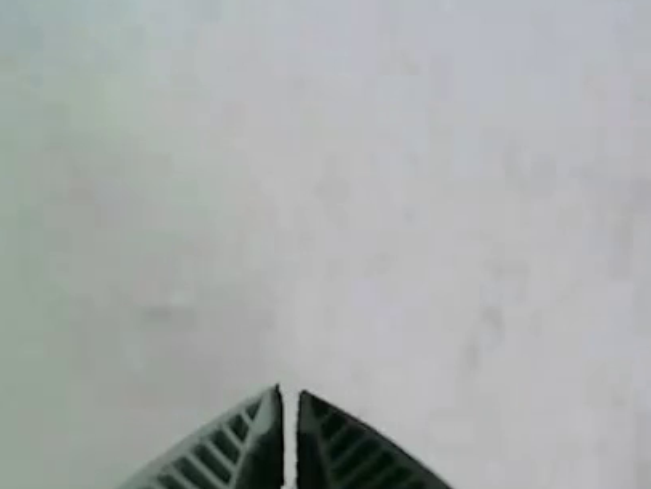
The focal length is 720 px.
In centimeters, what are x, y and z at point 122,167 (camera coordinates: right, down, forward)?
(-5.0, -1.9, 17.8)

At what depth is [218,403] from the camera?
0.17m

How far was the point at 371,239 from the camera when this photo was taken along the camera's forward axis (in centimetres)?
16.9

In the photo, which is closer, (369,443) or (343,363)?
(369,443)

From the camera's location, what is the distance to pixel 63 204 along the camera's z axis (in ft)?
0.59

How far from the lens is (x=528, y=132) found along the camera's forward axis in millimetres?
169

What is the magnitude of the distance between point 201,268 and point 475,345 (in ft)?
0.22

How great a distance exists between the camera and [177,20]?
0.599ft

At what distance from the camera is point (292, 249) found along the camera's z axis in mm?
171

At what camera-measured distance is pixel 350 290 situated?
0.552ft

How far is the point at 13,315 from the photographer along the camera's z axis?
6.92 inches

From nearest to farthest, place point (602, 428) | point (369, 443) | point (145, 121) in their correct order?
point (369, 443) < point (602, 428) < point (145, 121)

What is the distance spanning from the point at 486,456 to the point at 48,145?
0.422 ft

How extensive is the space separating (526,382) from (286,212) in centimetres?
6.8

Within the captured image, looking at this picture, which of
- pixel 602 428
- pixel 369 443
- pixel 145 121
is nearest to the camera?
pixel 369 443

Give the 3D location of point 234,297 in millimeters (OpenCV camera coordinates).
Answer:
(-21, 13, 171)

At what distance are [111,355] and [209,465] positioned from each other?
0.243ft

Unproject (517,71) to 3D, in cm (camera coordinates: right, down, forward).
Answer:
(4.5, -4.0, 17.2)

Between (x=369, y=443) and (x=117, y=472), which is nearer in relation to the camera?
(x=369, y=443)

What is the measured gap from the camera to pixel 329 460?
0.362 feet

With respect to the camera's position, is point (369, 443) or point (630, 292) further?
point (630, 292)

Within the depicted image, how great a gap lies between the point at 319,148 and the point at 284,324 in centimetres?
4.3

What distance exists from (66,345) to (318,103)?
0.08 m
